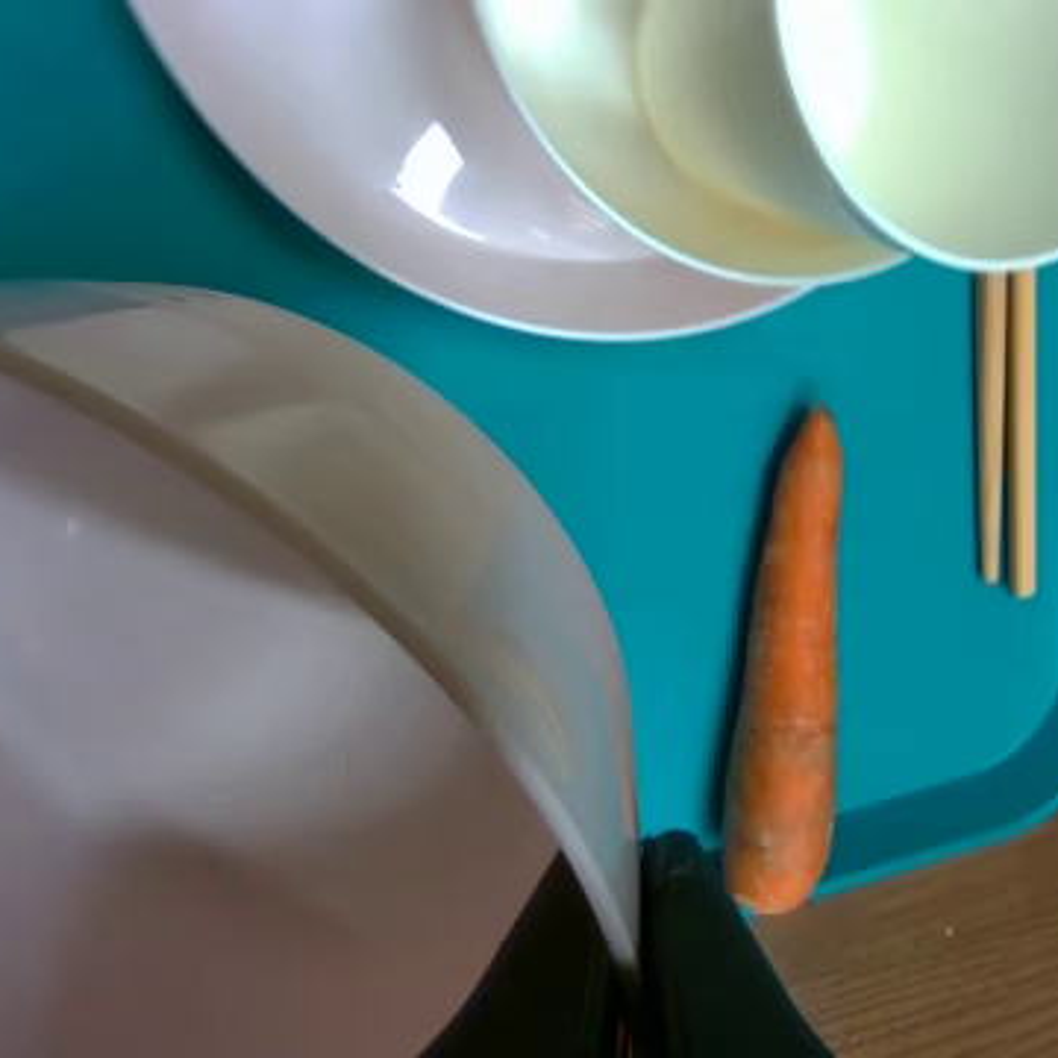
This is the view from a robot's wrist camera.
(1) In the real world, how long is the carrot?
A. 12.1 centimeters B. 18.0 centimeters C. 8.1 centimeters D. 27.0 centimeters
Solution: A
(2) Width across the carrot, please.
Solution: 2.2 centimeters
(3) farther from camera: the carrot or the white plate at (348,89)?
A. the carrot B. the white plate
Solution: A
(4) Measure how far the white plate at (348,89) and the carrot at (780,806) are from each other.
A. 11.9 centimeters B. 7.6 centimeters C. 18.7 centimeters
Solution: C
